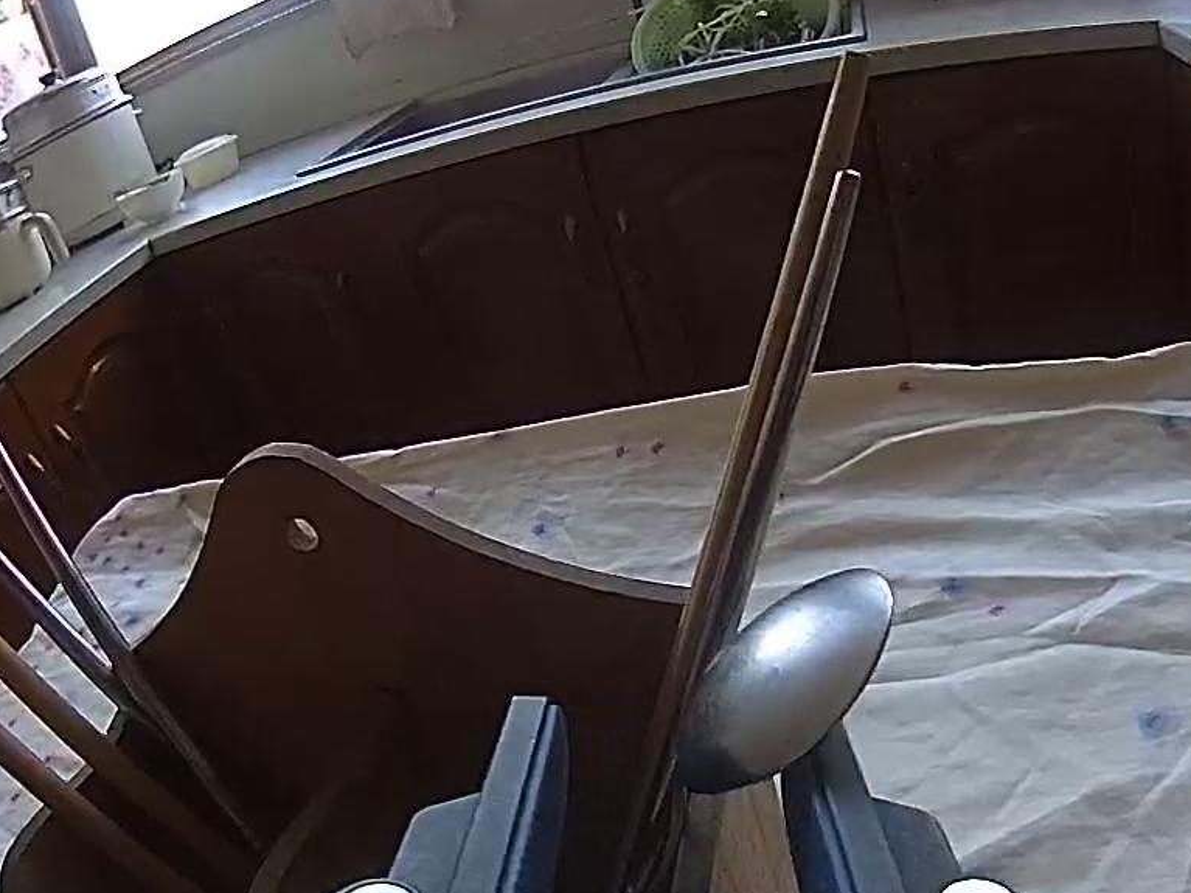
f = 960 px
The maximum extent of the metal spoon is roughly 0.04 m.
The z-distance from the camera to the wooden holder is 0.17 m.
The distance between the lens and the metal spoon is 0.11 m.
